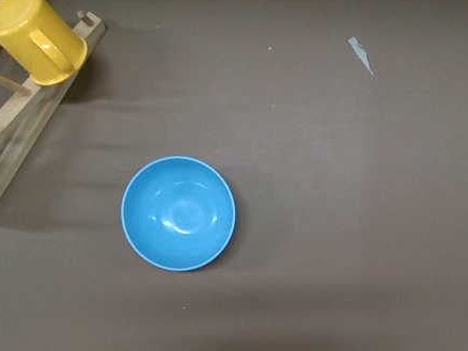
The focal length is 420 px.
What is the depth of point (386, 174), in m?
0.534
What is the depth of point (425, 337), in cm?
54.8
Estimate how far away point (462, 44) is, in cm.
52.2
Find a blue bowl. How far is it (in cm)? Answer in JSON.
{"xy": [176, 203], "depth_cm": 52.5}
